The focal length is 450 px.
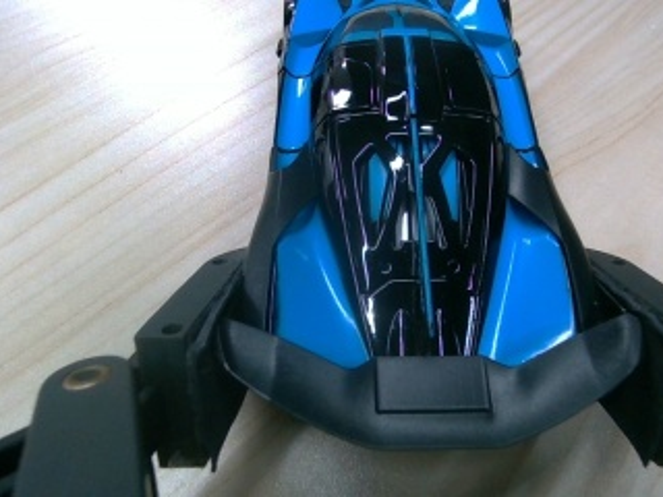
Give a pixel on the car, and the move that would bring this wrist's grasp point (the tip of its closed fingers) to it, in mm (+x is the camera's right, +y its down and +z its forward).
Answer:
(407, 187), offset (-6, -18, -37)

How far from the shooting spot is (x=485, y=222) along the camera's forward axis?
0.240ft

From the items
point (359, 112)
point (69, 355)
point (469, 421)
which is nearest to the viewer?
point (469, 421)

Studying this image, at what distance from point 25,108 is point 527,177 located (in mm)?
155

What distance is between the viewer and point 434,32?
0.286ft

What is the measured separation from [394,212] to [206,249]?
6.4 centimetres

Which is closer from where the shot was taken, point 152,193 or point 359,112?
point 359,112

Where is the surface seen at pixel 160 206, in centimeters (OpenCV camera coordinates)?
(-4.7, -1.2, 12.9)

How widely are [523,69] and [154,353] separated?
14.4 centimetres

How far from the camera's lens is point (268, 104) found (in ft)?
0.480

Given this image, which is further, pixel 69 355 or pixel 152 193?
pixel 152 193

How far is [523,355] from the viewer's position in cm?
6.5

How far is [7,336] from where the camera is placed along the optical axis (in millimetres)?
112

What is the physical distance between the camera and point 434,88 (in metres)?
0.081

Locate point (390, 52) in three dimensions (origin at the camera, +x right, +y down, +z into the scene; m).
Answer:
(0.011, -0.037, 0.083)

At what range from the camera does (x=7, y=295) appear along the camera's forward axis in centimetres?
11.8

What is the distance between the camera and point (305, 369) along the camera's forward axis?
6.2 centimetres

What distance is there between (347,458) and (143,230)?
0.079m
